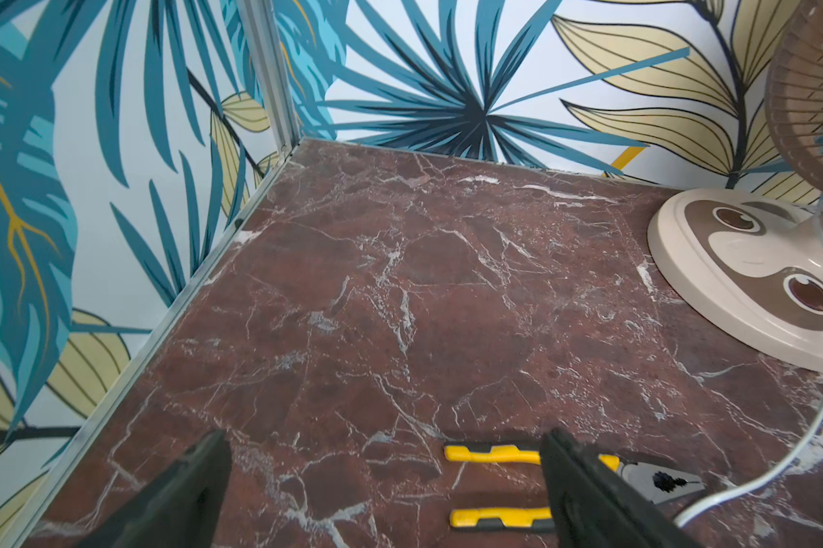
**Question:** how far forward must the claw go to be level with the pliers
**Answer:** ~0.072 m

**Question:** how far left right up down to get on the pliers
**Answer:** Right by 0.192 m; down by 0.144 m

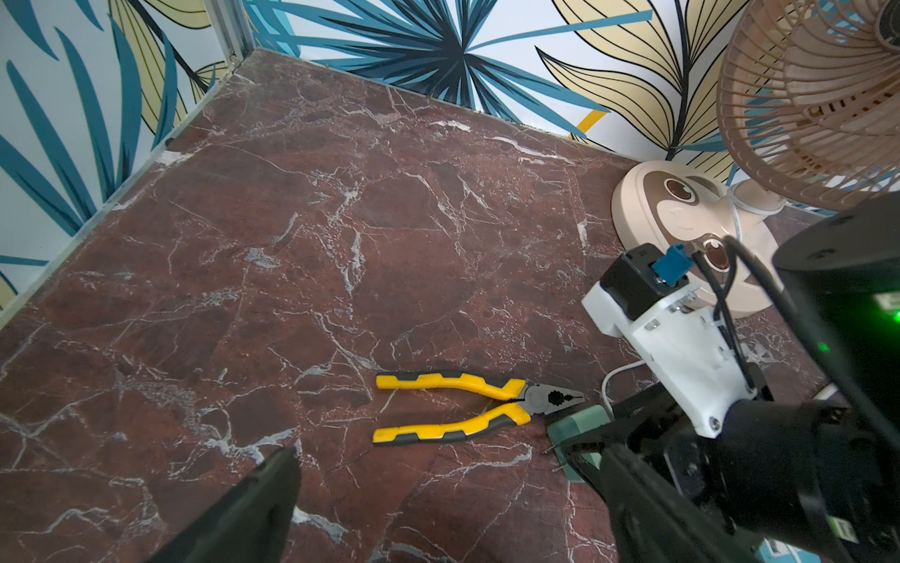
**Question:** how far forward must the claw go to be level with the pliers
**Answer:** ~0.129 m

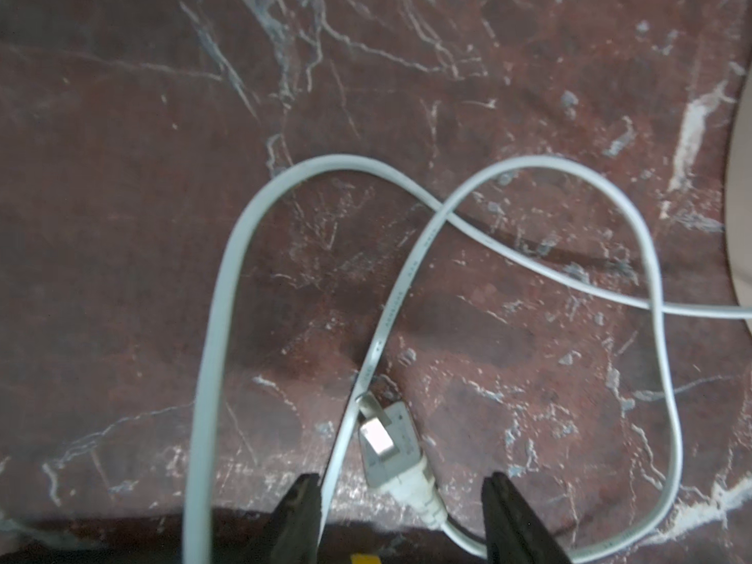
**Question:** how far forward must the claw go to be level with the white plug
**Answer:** ~0.008 m

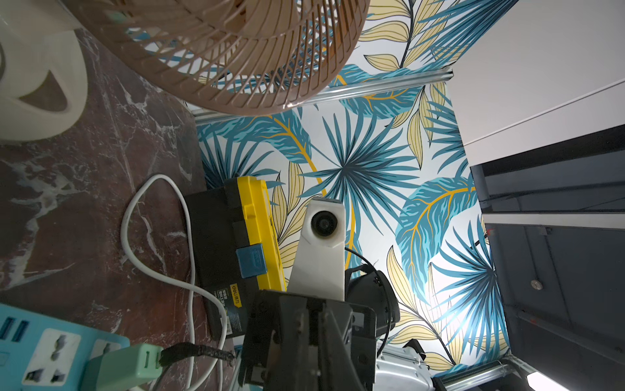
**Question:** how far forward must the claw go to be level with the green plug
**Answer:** ~0.046 m

